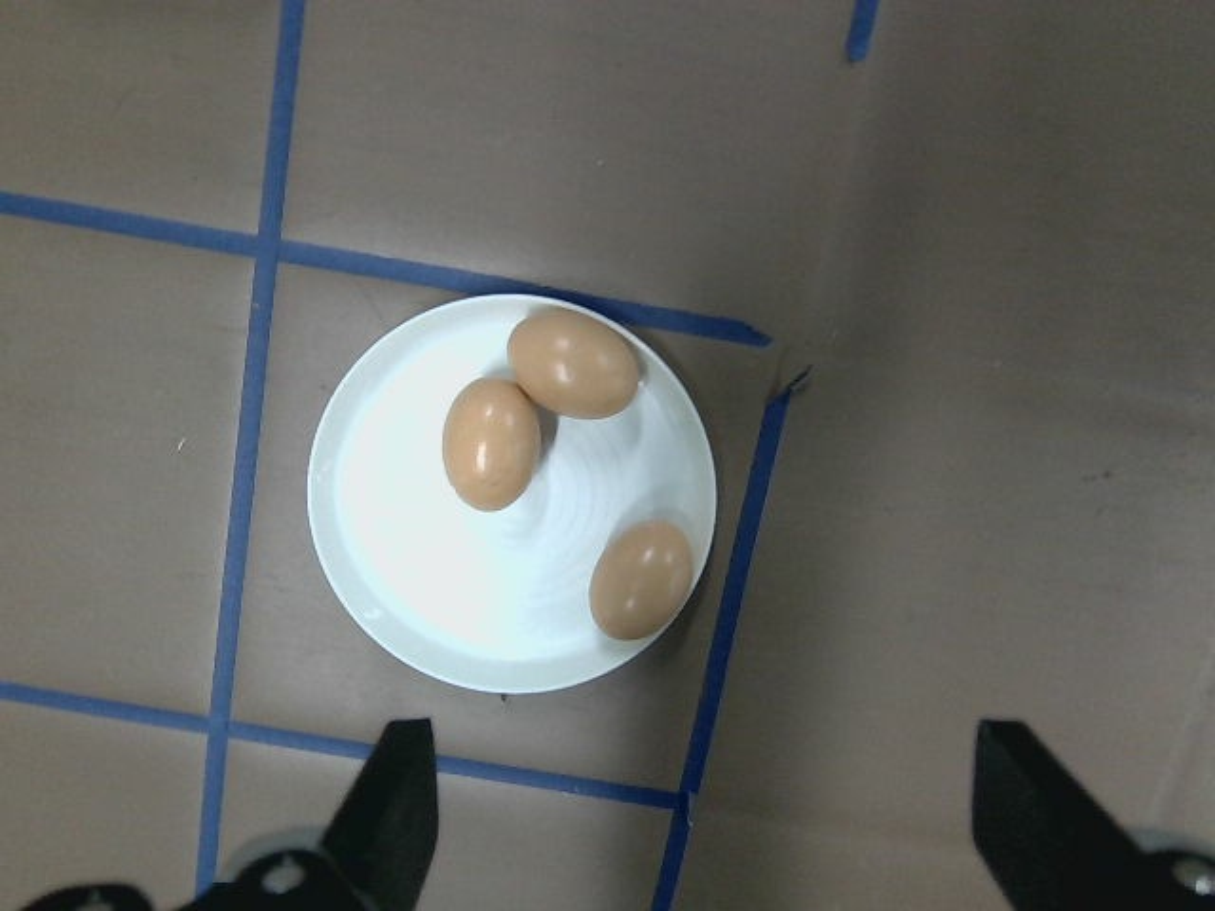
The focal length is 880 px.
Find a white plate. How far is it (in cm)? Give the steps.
Position in the image: (475, 596)
Edges: (308, 493), (714, 493)
Span in the image = 714 - 308 = 406 px
True span: about 18.5 cm
Distance = focal length * true span / span in the image = 880 * 18.5 / 406 = 40.1 cm
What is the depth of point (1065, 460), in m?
0.406
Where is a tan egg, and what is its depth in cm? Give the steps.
Position in the image: (642, 570)
Edges: (641, 522), (641, 636)
Span in the image = 636 - 522 = 114 px
True span: about 5.1 cm
Distance = focal length * true span / span in the image = 880 * 5.1 / 114 = 39.4 cm
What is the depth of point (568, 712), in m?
0.435
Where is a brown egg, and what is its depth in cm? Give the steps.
Position in the image: (572, 361)
Edges: (511, 363), (636, 363)
Span in the image = 636 - 511 = 125 px
True span: about 5.3 cm
Distance = focal length * true span / span in the image = 880 * 5.3 / 125 = 37.3 cm
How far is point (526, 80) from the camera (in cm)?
37.6
